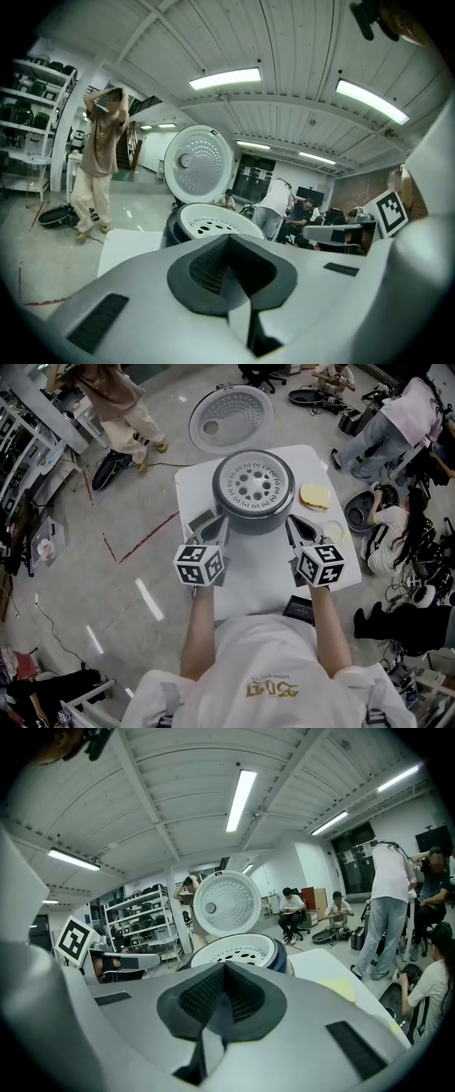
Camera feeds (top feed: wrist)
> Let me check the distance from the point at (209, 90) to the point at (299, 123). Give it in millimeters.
2287 millimeters
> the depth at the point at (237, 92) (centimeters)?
185.5 centimeters
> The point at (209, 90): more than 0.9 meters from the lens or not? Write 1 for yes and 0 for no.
1
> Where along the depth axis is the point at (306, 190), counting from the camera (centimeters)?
404.5 centimeters
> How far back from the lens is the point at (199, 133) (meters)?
0.317 meters
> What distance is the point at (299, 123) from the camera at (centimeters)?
218.3 centimeters
